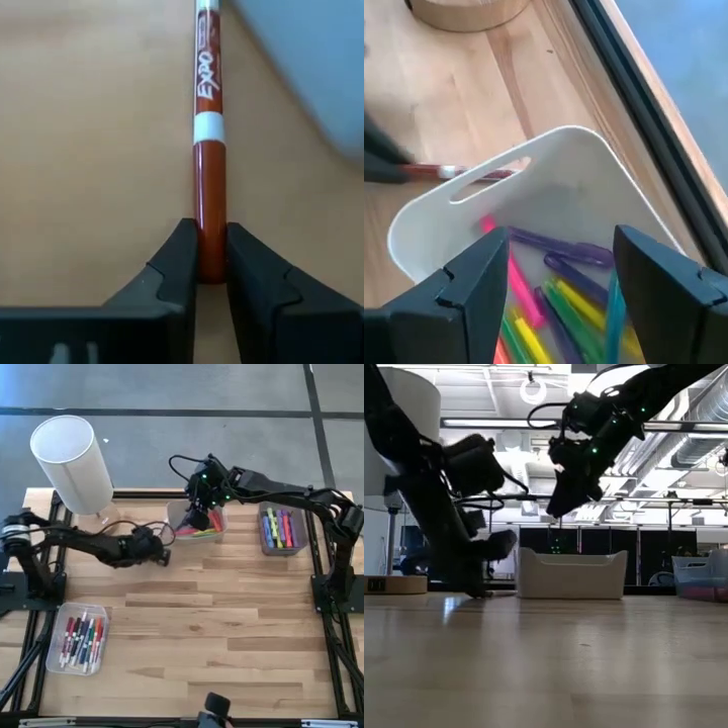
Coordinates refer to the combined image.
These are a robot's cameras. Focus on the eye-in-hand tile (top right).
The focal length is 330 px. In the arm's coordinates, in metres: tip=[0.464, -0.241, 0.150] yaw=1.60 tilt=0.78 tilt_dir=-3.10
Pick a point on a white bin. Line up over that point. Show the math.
White bin: pixel (553, 176)
Going straight down, the gripper lands at: (550, 286)
Error right in the picture ≈ 0.003 m
Error up in the picture ≈ 0.083 m
Picture right, in the arm's axes = (cos(yaw), sin(yaw)) = (cos(1.60), sin(1.60)) = (-0.029, 1.000)
Picture up, in the arm's axes = (-sin(yaw), cos(yaw)) = (-1.000, -0.029)
Move = error right × picture right + error up × picture up = 0.003 × (-0.029, 1.000) + 0.083 × (-1.000, -0.029) = (-0.083, 0.001) m
New position = tip + move = (0.464, -0.241) + (-0.083, 0.001) = (0.381, -0.240) m
Length of the move = √((-0.083)² + 0.001²) = 0.083 m
Lined up already (within 0.02 m)? 0.083 ≥ 0.02, so no
